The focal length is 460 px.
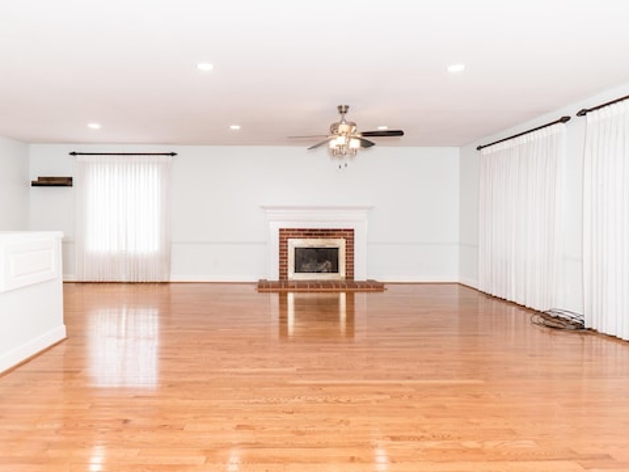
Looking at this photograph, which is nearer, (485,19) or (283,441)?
(283,441)

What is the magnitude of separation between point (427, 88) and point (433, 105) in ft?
2.45

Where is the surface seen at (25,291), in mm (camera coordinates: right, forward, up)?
(-2357, 3728, -453)

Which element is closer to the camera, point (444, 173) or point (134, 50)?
point (134, 50)

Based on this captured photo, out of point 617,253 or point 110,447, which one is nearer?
point 110,447

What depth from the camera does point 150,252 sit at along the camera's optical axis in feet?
26.7

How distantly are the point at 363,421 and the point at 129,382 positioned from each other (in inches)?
67.7

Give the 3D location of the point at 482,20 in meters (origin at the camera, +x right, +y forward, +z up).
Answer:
(1.11, 2.98, 1.43)

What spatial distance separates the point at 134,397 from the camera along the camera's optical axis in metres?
2.98

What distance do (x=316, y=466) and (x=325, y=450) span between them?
0.15 m

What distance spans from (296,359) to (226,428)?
4.30 ft

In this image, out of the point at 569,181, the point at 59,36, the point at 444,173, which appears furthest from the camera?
the point at 444,173

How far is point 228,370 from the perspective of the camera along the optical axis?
3534 mm

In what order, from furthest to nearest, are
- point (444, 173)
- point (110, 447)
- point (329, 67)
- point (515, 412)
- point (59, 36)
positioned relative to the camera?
point (444, 173) > point (329, 67) > point (59, 36) > point (515, 412) > point (110, 447)

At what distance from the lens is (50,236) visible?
405 centimetres

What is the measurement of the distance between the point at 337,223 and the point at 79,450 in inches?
251

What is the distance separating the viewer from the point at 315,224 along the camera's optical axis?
8287 mm

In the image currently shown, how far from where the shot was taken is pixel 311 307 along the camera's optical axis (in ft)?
20.0

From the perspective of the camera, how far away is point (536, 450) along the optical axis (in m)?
2.30

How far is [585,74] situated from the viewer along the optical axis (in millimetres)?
4116

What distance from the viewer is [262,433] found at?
248 centimetres

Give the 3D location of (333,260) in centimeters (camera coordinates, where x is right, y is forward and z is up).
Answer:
(35, 842, -45)

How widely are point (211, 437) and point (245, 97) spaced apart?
3.57 metres
